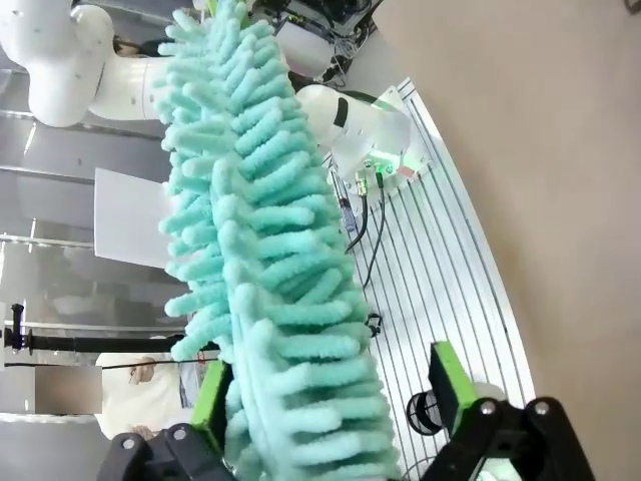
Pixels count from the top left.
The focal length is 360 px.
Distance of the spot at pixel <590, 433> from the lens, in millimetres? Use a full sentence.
The distance between the lens and the spot at pixel <590, 433> is 298mm.
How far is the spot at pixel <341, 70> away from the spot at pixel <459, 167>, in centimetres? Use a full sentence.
The direct distance between the spot at pixel <341, 70> and the spot at pixel <459, 167> works out to 206cm.
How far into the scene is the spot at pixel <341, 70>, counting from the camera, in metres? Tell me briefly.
The spot at pixel <341, 70> is at a depth of 2.24m.
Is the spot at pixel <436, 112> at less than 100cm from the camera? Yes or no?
yes
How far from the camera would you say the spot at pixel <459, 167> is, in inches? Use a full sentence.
In camera coordinates, the spot at pixel <459, 167> has a depth of 19in.
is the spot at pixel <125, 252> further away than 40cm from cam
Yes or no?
yes
